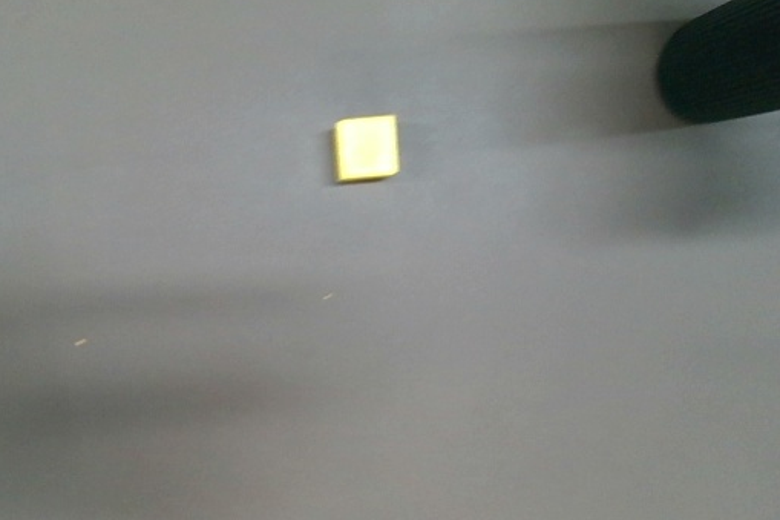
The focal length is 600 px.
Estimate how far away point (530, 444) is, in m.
0.615
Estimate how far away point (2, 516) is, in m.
0.607
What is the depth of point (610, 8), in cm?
53.7
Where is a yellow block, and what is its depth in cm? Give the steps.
Location: (368, 155)
Edge pixels: (364, 117), (369, 178)
Span in the image = sqrt((369 - 364)^2 + (178 - 117)^2) = 61 px
Actual span ≈ 5.2 cm
Depth = focal length * actual span / span in the image = 600 * 5.2 / 61 = 51.1 cm
